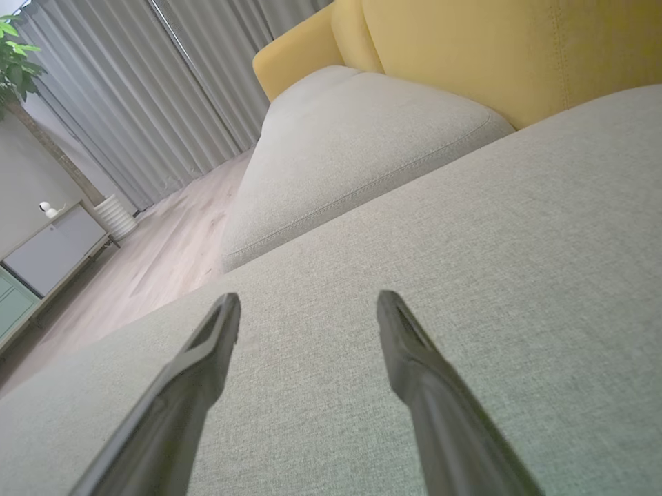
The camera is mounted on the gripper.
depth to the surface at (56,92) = 3.22 m
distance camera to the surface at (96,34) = 3.06 m
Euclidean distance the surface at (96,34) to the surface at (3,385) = 3.12 m
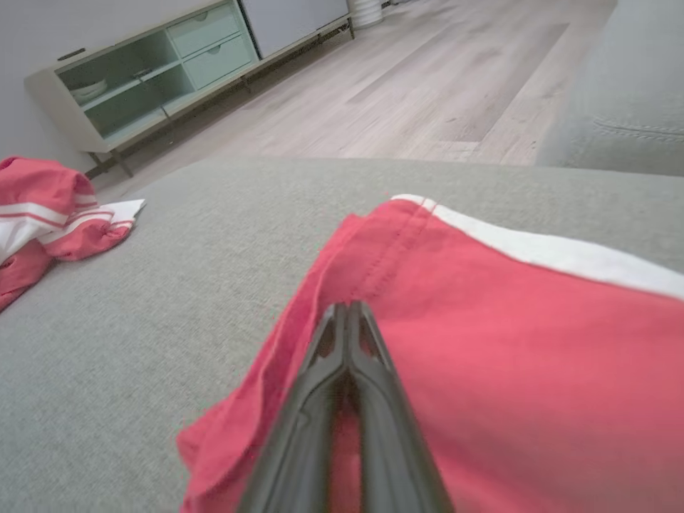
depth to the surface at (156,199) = 0.36 m
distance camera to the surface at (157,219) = 0.32 m
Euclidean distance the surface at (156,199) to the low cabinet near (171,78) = 1.83 m
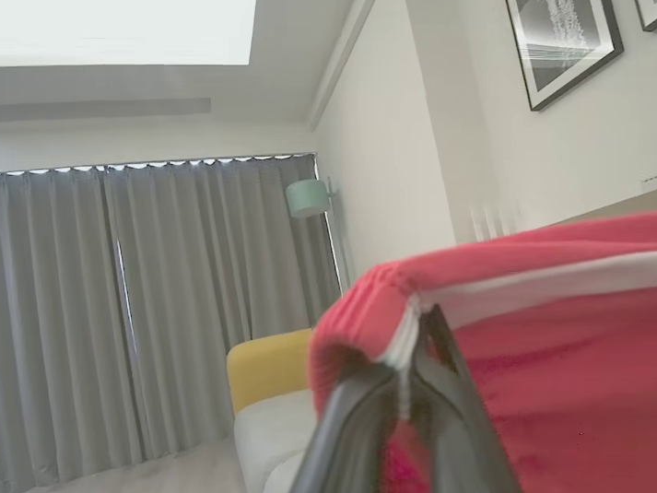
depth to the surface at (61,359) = 3.21 m
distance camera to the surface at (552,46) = 1.47 m
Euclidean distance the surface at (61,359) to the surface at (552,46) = 3.39 m
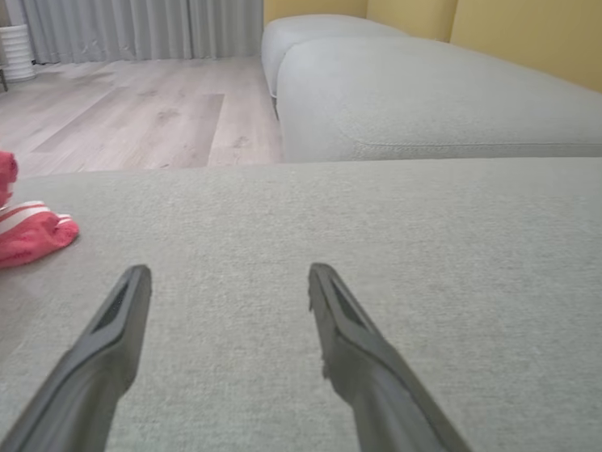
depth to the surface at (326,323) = 0.09 m
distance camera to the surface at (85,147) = 1.48 m
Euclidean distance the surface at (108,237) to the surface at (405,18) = 2.00 m
